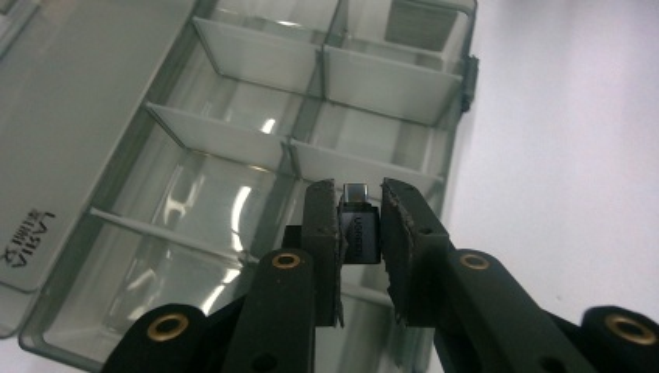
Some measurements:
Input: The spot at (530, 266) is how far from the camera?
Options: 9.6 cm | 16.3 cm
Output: 16.3 cm
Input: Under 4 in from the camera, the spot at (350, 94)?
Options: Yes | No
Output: No
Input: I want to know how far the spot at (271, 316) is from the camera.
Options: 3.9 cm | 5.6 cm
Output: 5.6 cm
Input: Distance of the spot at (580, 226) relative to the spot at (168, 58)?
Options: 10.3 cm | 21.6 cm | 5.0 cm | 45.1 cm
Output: 21.6 cm
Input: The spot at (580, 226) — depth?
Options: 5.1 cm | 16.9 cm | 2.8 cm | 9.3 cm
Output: 16.9 cm
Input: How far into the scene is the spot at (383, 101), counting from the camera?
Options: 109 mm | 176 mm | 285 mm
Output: 176 mm
